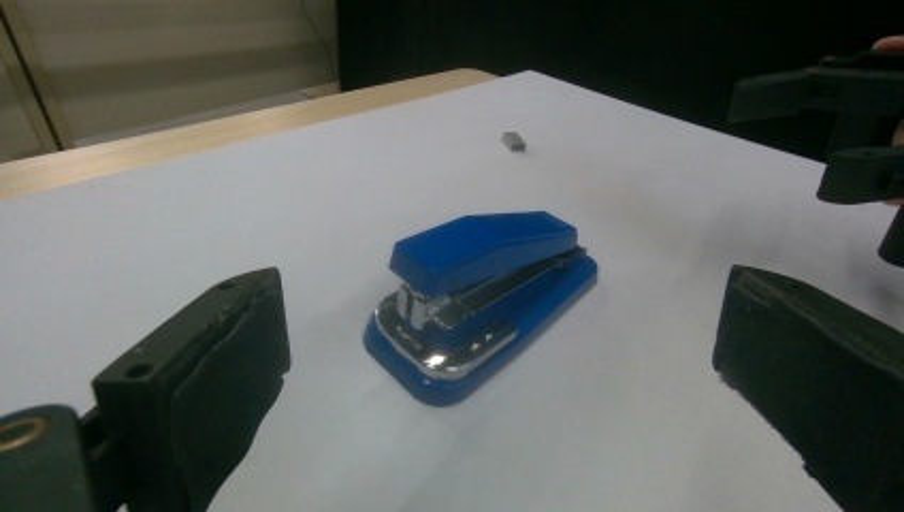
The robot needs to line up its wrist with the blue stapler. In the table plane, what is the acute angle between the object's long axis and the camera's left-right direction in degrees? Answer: Approximately 43 degrees.
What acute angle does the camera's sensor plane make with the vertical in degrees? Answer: Approximately 37 degrees.
